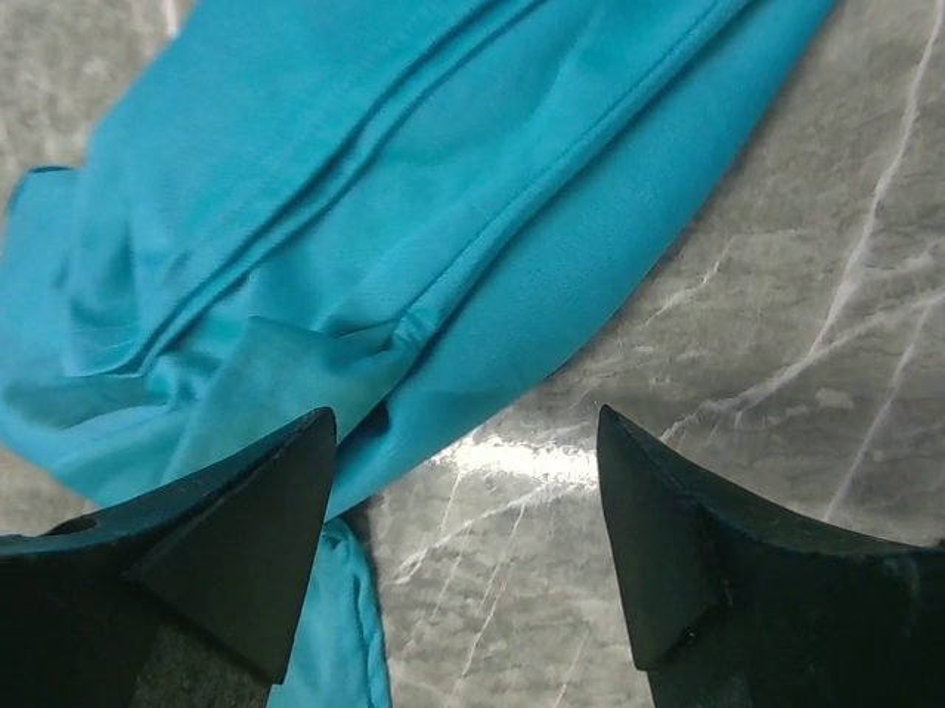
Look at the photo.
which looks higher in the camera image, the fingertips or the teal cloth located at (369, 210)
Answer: The teal cloth located at (369, 210).
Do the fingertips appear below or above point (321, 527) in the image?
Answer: Above.
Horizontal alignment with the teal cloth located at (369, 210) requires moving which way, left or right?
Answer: Left.
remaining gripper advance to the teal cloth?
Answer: 2.4 in.
